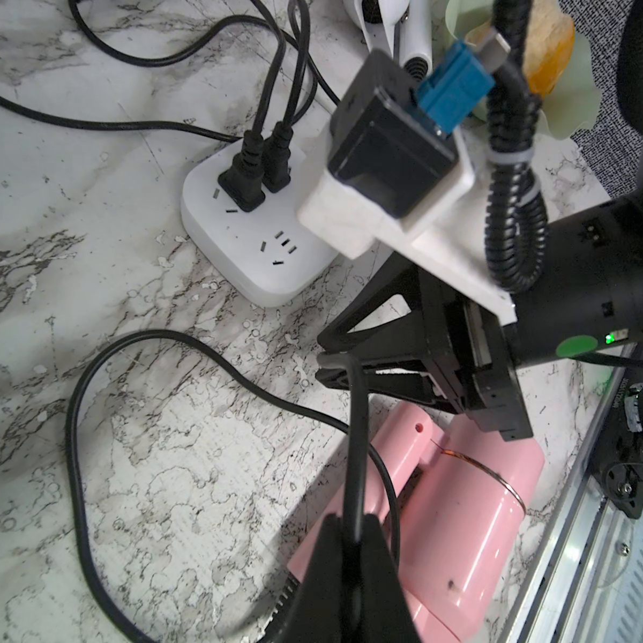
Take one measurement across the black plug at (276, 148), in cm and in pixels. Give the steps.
Real size ≈ 4.1 cm
Opposite edges: (274, 192), (278, 122)
Size in the image = √((278 - 274)² + (192 - 122)²) = 70 px
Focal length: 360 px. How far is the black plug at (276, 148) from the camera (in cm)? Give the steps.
Distance = focal length · real size / size in the image = 360 · 4.1 / 70 = 21.1 cm
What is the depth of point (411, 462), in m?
0.233
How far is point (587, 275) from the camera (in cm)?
12.5
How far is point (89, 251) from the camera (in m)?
0.211
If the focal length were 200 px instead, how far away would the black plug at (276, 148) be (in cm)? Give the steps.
Distance = focal length · real size / size in the image = 200 · 4.1 / 70 = 11.7 cm
